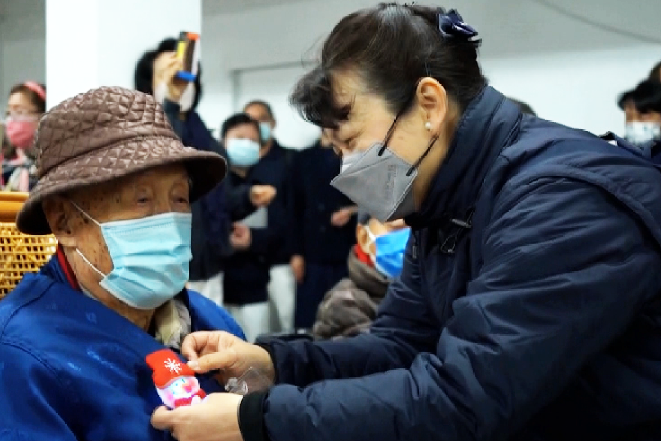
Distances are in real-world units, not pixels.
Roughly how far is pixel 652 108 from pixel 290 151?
219cm

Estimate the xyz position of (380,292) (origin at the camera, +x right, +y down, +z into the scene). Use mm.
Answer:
(167, 240, 2662)

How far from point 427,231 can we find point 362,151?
0.22 m

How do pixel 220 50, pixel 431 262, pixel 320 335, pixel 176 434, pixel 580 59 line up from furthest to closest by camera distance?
pixel 220 50 > pixel 580 59 > pixel 320 335 > pixel 431 262 > pixel 176 434

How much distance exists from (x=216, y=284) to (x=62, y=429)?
252 cm

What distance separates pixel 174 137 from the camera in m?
1.36

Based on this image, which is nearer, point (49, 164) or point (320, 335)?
point (49, 164)

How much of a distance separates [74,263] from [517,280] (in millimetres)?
716

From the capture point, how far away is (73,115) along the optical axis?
1259 millimetres

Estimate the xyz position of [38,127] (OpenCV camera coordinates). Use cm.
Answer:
(-48, -15, 130)

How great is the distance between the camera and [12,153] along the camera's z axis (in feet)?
10.7

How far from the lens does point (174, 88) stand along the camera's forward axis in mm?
3024

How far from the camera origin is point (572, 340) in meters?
1.03

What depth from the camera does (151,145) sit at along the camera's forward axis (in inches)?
50.2

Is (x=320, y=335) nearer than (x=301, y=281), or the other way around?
(x=320, y=335)

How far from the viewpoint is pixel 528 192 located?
1089mm

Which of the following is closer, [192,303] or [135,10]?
[192,303]

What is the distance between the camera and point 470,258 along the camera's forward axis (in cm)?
127

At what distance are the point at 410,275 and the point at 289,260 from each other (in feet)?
11.2

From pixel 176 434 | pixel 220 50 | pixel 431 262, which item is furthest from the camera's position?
pixel 220 50

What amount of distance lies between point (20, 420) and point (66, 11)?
2.01 metres

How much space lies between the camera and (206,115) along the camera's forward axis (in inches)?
257

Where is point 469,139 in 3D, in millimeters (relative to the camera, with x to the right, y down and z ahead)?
(214, -124, 1234)
